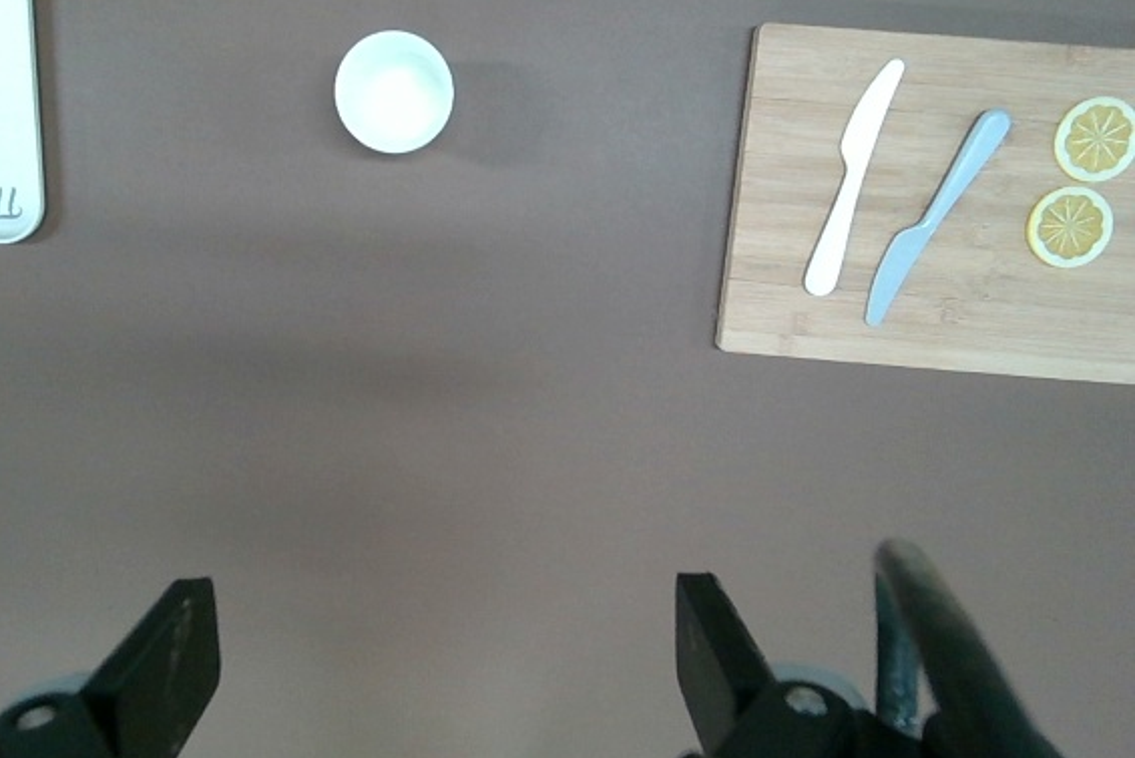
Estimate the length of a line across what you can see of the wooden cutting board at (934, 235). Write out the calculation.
Actual size ~ 23.7 cm
Edges: (925, 366), (950, 37)
Size in pixels = sqrt((950 - 925)**2 + (366 - 37)**2) = 330 px
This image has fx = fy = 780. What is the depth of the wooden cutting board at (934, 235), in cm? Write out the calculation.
Distance = focal length * actual size / size in pixels = 780 * 23.7 / 330 = 56.0 cm
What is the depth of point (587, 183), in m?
0.582
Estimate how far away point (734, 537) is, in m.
0.623
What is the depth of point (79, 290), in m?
0.610
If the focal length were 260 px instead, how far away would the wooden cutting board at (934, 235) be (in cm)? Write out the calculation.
Distance = focal length * actual size / size in pixels = 260 * 23.7 / 330 = 18.7 cm
